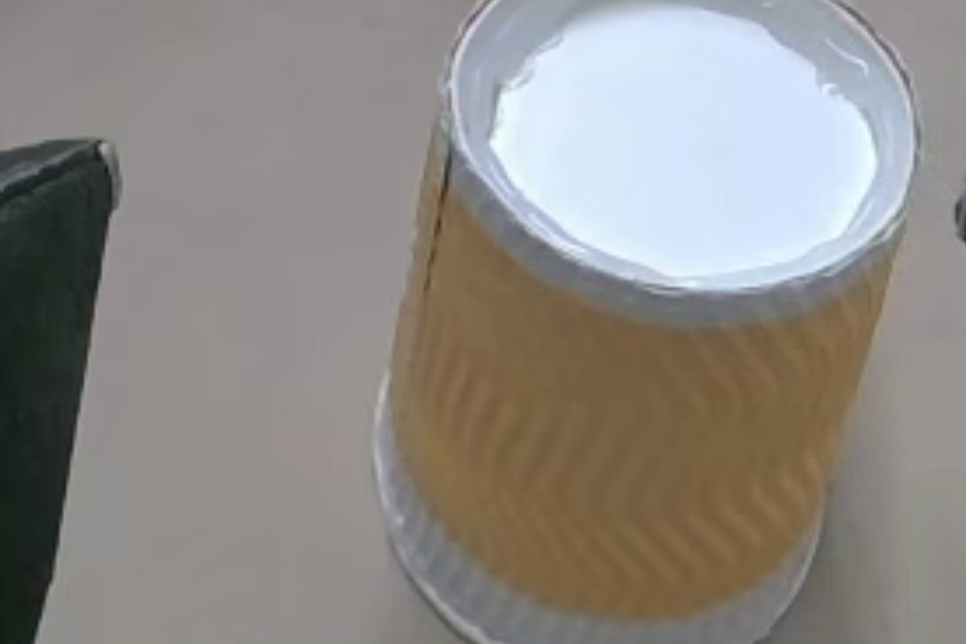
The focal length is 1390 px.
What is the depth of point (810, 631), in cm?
19.8
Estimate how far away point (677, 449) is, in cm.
16.4
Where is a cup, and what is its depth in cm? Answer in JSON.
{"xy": [673, 302], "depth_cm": 14.9}
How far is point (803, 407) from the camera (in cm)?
16.7
